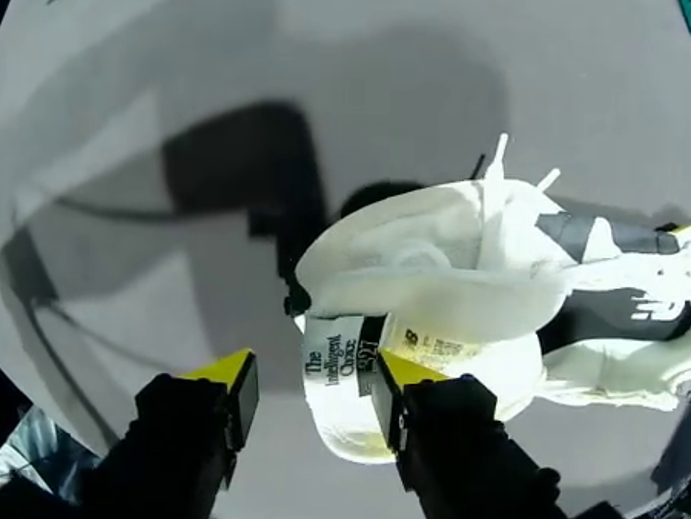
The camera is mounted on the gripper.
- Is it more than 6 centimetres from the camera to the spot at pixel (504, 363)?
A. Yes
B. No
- A
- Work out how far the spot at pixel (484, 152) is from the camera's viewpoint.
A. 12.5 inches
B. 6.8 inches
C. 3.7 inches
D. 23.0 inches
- B
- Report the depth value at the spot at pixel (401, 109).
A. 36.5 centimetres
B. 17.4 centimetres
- B
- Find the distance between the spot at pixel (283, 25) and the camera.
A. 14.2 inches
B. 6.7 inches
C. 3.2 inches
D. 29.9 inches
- B
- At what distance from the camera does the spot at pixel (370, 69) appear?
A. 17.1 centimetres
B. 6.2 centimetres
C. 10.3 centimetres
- A
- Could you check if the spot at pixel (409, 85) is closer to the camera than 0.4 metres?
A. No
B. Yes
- B
